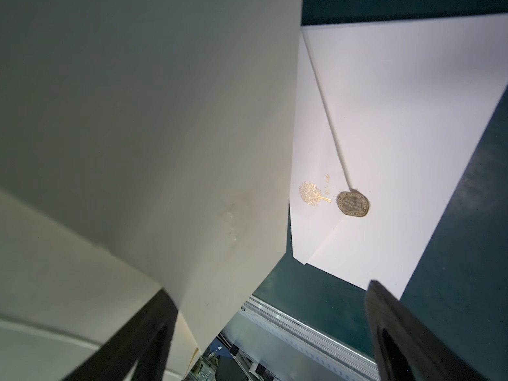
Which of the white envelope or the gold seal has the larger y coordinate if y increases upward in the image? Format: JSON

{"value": "the white envelope"}

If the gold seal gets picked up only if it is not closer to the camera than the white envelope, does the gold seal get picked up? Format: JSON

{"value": "yes"}

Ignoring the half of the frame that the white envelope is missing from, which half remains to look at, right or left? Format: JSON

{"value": "right"}

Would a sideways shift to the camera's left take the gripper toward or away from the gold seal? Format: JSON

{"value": "away from"}

